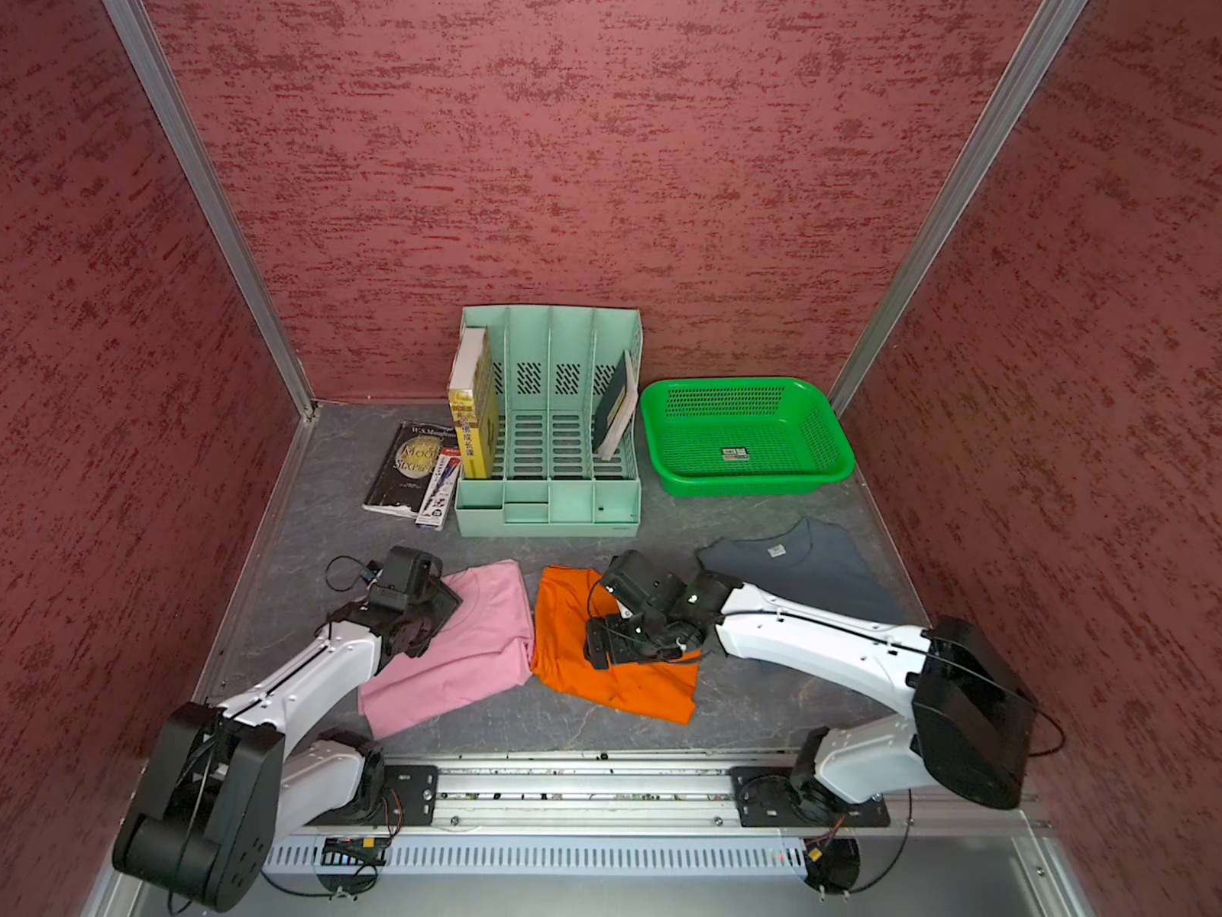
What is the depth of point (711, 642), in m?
0.583
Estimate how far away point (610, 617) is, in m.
0.749
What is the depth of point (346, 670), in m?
0.563
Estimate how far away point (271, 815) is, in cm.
43.9
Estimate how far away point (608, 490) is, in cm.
99.8
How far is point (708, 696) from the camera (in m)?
0.846
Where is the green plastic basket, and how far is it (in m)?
(706, 438), 1.171 m
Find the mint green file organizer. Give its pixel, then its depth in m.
(568, 413), 1.205 m
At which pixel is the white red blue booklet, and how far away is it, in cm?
(441, 486), 104.8 cm
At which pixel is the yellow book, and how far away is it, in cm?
(476, 410), 91.0 cm
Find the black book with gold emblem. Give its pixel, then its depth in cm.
(399, 484), 106.8 cm
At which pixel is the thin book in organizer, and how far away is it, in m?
(617, 411), 1.029 m
